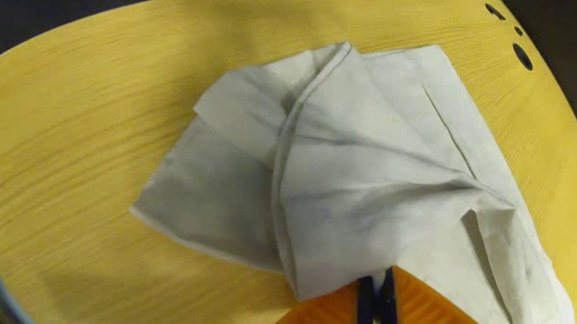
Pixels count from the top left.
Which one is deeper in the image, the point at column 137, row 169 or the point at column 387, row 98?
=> the point at column 387, row 98
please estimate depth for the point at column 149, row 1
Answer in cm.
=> roughly 14.0 centimetres
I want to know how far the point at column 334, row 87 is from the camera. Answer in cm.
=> roughly 15.1 centimetres
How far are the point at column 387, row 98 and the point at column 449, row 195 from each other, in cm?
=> roughly 7.6 centimetres
